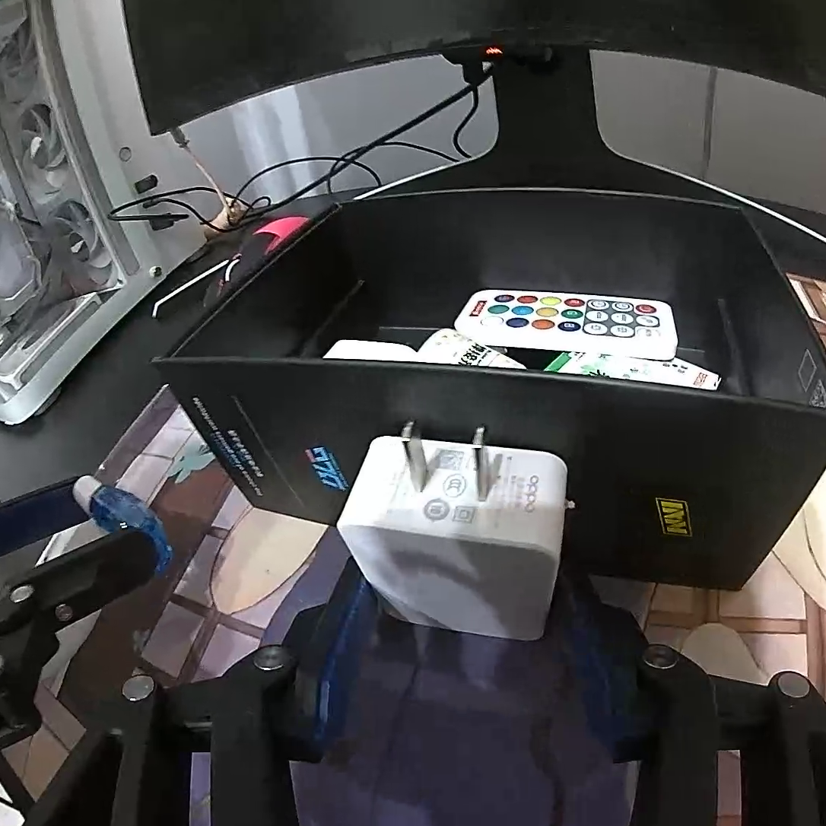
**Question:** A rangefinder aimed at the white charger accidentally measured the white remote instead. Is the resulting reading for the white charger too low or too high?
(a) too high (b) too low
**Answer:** a

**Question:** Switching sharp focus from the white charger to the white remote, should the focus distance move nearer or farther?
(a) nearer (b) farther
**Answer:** b

